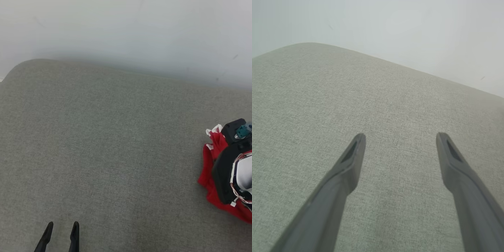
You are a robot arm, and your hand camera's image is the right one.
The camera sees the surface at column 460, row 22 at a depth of 21.7in.
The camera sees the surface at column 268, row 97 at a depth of 10.5in.
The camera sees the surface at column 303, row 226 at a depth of 2.4in.
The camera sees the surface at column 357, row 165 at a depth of 3.6in.
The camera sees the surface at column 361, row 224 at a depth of 6.4in.
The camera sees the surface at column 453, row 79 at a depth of 25.6in.
